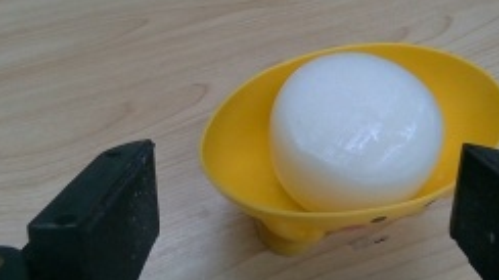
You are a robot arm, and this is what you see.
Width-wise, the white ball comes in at 0.063 m.
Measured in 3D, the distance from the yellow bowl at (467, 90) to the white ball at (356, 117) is 0.066 m.
